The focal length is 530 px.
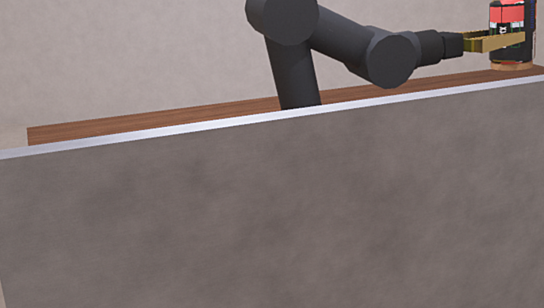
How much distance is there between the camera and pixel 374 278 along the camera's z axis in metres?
0.60

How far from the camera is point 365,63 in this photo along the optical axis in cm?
94.1

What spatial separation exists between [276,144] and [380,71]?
20.56 inches

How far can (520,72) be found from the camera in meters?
2.11

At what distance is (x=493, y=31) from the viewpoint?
106.5cm

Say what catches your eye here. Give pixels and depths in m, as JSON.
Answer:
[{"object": "jar", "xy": [512, 22], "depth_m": 1.032}]

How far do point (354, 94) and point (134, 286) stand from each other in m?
1.43

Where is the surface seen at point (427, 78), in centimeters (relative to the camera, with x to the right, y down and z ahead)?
(58.9, -28.3, 200.9)

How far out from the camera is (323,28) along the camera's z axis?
90.5cm

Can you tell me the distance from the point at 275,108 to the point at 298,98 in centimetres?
72.3

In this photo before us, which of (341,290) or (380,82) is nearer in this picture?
(341,290)

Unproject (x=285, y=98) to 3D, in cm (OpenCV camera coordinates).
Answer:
(2.4, -9.9, 95.4)

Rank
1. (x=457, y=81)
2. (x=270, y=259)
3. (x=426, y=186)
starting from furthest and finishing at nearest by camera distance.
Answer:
(x=457, y=81) → (x=426, y=186) → (x=270, y=259)

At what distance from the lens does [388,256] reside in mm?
595

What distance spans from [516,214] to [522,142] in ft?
0.33

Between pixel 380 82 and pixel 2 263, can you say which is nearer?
pixel 2 263

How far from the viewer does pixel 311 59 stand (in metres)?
0.94

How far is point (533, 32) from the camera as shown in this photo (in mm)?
1044
